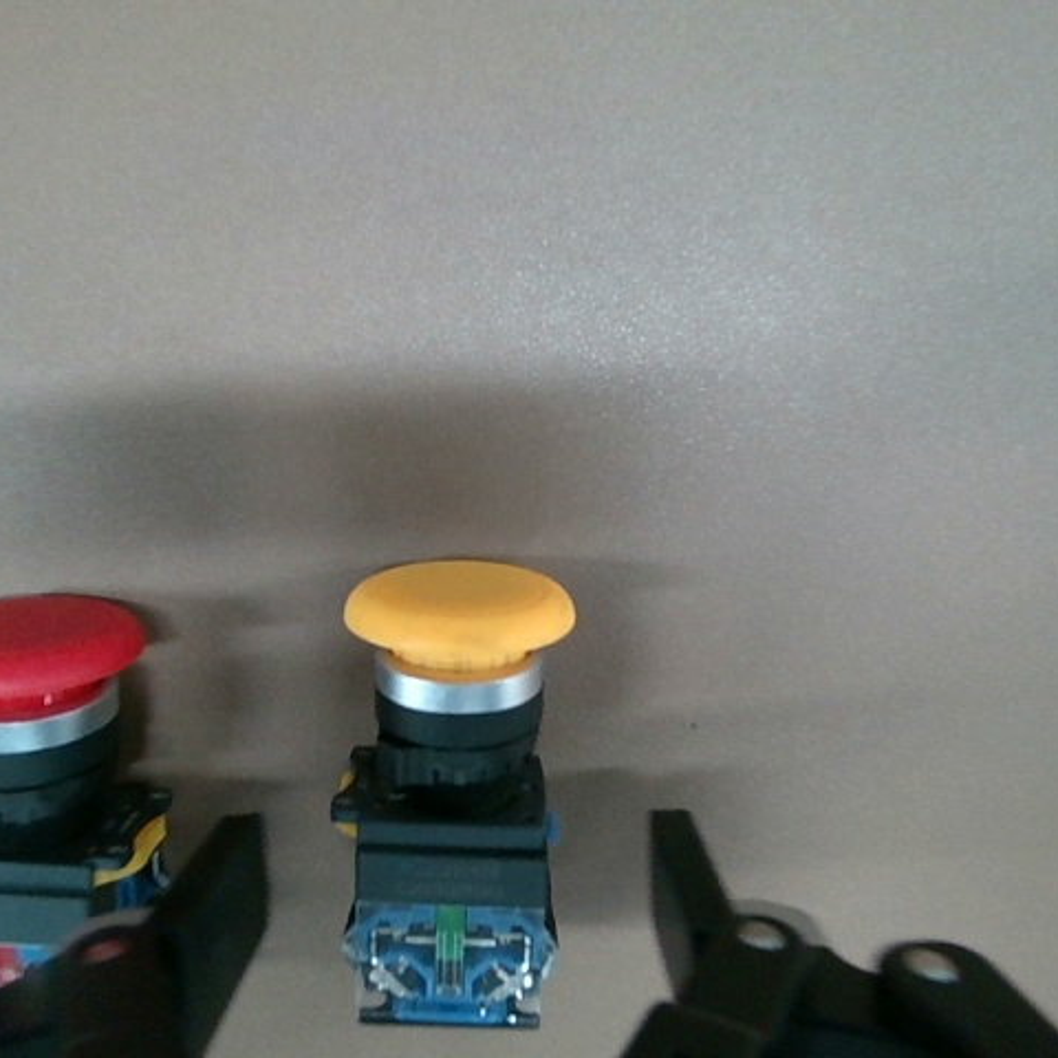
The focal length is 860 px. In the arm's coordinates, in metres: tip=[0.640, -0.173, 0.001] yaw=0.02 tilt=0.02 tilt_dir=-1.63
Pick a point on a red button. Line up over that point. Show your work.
Red button: pixel (16, 706)
Going straight down, the gripper lands at: (456, 842)
Gap right in the picture: about -0.073 m
Gap up in the picture: about 0.033 m
Picture right, in the arm's axes = (cos(yaw), sin(yaw)) = (cos(0.02), sin(0.02)) = (1.000, 0.020)
Picture up, in the arm's axes = (-sin(yaw), cos(yaw)) = (-0.020, 1.000)
Move = gap right * picture right + gap up * picture up = -0.073 * (1.000, 0.020) + 0.033 * (-0.020, 1.000) = (-0.074, 0.032) m
Target = tip + move = (0.640, -0.173) + (-0.074, 0.032) = (0.566, -0.141) m
Distance to move = sqrt((-0.074)^2 + 0.032^2) = 0.081 m
Lined up before moving (within 0.02 m)? 0.081 >= 0.02, so no
